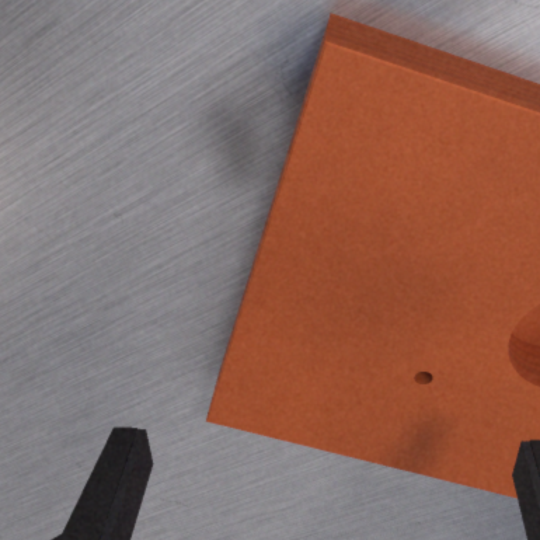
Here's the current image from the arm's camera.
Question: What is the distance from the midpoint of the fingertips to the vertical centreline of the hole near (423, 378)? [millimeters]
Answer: 29

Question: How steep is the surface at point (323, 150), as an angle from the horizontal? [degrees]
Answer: 0

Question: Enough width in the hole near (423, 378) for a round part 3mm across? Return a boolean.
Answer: True

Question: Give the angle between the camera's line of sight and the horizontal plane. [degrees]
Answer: 52

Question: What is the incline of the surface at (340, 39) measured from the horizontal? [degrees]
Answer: 89

